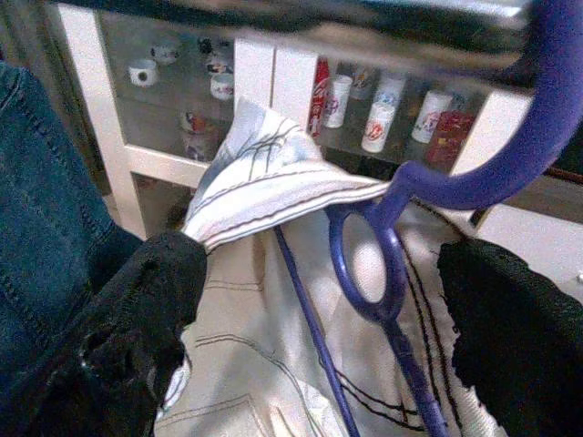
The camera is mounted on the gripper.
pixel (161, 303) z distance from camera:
73 millimetres
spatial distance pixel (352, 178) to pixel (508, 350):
62 millimetres
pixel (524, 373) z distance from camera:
68 millimetres
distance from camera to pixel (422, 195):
91 millimetres
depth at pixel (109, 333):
60 millimetres
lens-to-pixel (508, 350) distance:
72 millimetres
